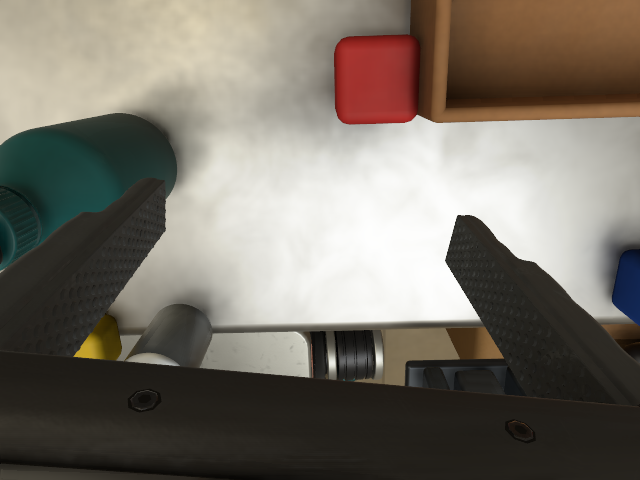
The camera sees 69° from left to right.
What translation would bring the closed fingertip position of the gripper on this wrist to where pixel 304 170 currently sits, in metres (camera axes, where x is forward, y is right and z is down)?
(0.130, -0.007, -0.043)

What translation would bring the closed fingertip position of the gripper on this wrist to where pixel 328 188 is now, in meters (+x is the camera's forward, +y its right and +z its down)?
(0.134, 0.010, -0.030)

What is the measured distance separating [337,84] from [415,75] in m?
0.05

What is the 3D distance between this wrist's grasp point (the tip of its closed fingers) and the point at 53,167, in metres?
0.13

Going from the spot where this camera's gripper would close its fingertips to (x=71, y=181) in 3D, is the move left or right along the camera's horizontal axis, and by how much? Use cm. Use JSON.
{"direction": "left", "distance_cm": 11.5}

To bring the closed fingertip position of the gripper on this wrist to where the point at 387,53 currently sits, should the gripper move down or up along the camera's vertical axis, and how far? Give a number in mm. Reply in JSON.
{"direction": "up", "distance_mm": 98}

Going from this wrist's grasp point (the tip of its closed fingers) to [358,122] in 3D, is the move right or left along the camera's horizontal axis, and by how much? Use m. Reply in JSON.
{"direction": "right", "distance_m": 0.027}

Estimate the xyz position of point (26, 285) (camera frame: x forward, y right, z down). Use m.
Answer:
(0.111, -0.070, 0.011)

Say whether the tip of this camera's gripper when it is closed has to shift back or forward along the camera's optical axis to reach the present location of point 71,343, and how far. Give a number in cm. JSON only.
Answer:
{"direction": "back", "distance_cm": 8.5}

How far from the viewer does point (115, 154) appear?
249 mm

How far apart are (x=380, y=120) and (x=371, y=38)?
4.6cm

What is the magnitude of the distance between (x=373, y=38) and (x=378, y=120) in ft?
0.15

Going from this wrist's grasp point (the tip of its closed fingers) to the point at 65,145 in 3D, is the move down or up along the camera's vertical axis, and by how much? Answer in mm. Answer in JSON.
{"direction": "up", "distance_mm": 38}

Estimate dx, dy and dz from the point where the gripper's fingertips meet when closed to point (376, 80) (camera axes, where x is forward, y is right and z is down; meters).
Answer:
(0.061, 0.037, -0.085)

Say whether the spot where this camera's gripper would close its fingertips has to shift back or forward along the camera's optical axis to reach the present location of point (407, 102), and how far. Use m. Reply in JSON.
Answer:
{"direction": "forward", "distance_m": 0.065}

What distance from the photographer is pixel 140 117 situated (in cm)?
32.0

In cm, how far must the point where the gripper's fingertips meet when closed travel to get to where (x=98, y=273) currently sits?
9.6

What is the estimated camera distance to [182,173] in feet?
1.11

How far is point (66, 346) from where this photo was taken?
0.396 ft

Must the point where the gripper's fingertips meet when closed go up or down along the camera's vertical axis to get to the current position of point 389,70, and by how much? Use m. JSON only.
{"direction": "up", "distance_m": 0.090}
